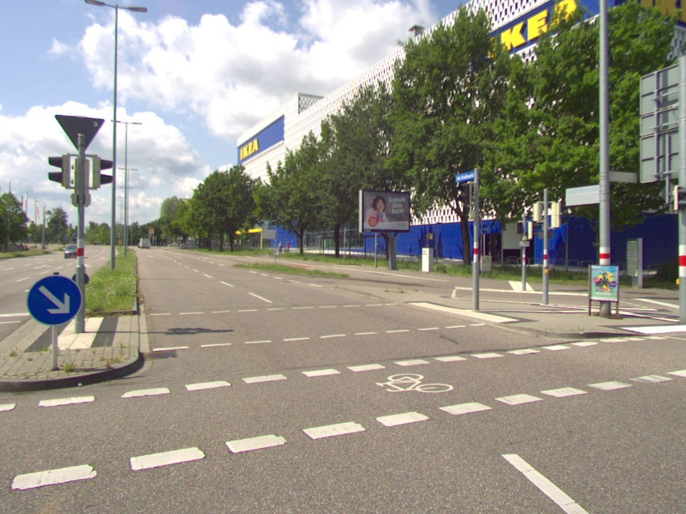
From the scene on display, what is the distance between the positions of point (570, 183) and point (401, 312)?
53.4 feet

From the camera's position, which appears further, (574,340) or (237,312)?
(237,312)

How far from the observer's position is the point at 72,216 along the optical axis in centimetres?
885

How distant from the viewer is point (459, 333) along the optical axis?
11032 millimetres

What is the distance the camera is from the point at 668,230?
1763 inches

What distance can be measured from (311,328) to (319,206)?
47.4 metres

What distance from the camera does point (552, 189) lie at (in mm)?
26605

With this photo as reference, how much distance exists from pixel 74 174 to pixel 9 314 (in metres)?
7.45

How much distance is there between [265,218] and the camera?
68.1 meters

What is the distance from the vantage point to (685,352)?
9200 mm

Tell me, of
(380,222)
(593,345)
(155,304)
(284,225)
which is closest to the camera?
(593,345)

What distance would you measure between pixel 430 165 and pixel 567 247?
19053 mm

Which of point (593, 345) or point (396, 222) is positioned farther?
point (396, 222)

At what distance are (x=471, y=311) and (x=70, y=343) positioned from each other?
35.8 feet

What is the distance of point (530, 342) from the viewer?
985 centimetres

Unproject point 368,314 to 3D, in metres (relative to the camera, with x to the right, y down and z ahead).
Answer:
(0.70, 1.56, 14.19)

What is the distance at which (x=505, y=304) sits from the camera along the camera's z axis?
19.9 metres

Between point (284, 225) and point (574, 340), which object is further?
point (284, 225)

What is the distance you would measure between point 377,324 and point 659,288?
2425cm

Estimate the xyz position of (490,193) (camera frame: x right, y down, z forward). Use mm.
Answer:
(8737, -3632, 30159)

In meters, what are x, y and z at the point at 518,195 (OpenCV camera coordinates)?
(10.27, -3.46, 29.79)

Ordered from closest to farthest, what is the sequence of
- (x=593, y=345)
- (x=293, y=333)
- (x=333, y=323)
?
(x=593, y=345), (x=293, y=333), (x=333, y=323)

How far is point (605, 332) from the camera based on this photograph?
11484mm
